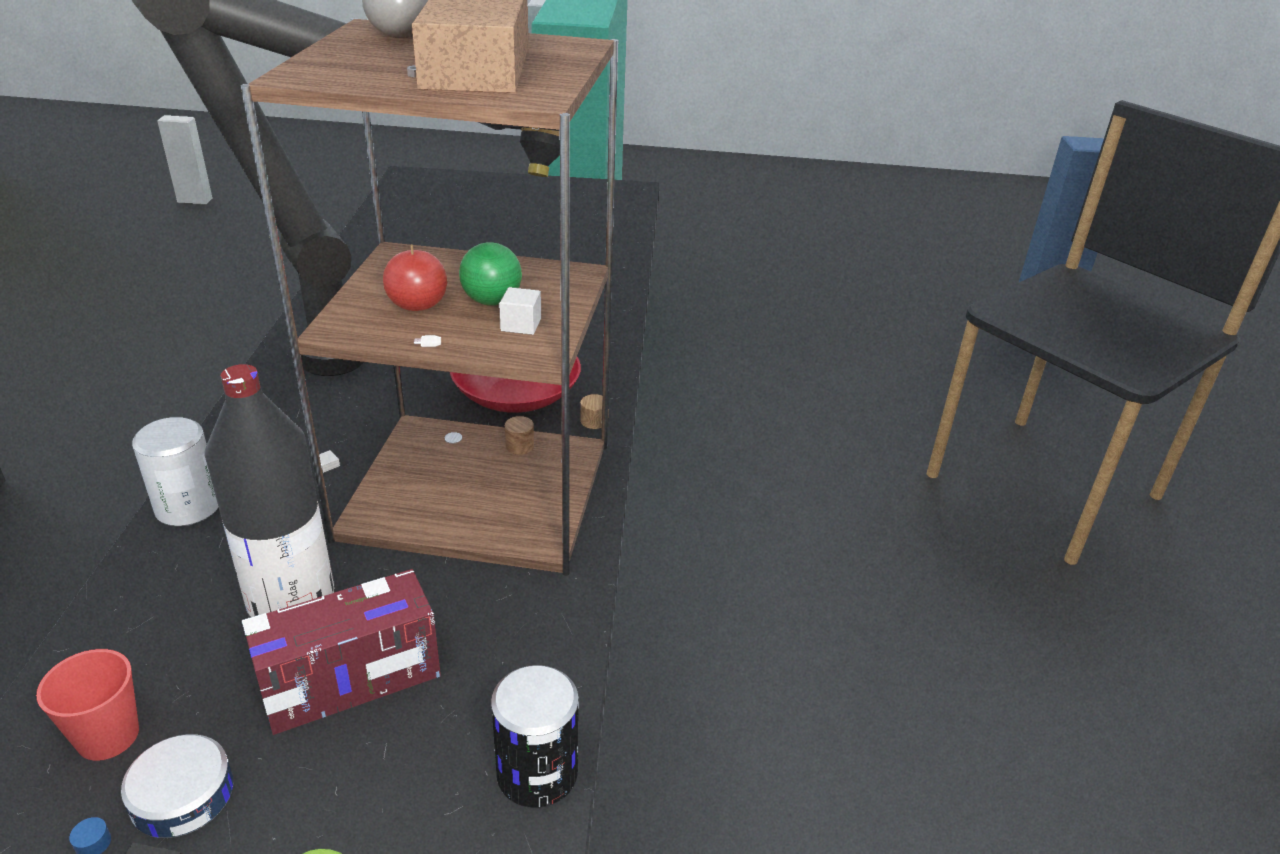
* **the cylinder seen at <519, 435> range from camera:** 1.253 meters
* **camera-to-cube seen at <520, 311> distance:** 1.005 meters
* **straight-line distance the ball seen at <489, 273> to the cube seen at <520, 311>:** 0.057 meters
